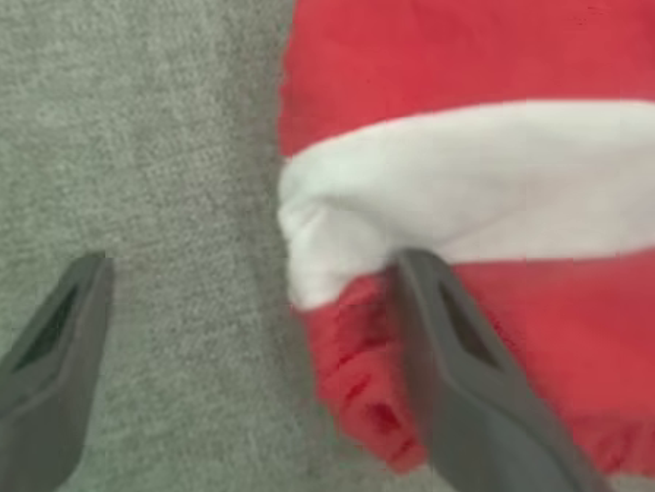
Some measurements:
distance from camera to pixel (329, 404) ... 4.2 inches
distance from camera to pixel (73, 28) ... 4.3 inches
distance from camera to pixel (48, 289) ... 4.0 inches
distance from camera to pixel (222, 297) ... 4.4 inches
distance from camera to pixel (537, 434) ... 3.0 inches
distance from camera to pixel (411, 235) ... 4.2 inches
